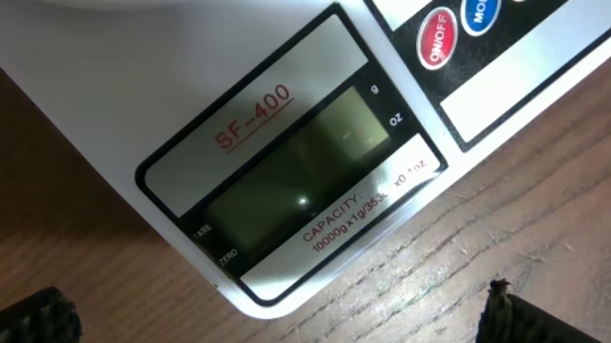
[request] Nearer to camera: the point at (146,130), or the point at (606,253)? Reply in plain English.
[reply] Going with the point at (146,130).
[request] How much distance lies between the point at (606,253) and the point at (45,130), point to point? Reply in plain English.
[reply] About 18.9 cm, straight-line.
[request] please estimate depth for the point at (273,62)
Reply in plain English.
[reply] 10.7 cm, roughly.
[request] Give the depth of the point at (45,130) relative to the camera. Reply in plain English.
[reply] The point at (45,130) sits about 12.2 cm away.
[request] If I'm looking through this camera, how far away is the point at (460,32)? Reply in plain English.
[reply] About 11.5 cm from the camera.
[request] What's the spatial distance between the point at (146,130) and the point at (460,32)? Reply in plain English.
[reply] Around 8.5 cm.
[request] Looking at this photo, what's the depth of the point at (550,274)? Reply in plain English.
[reply] Looks like 15.5 cm.
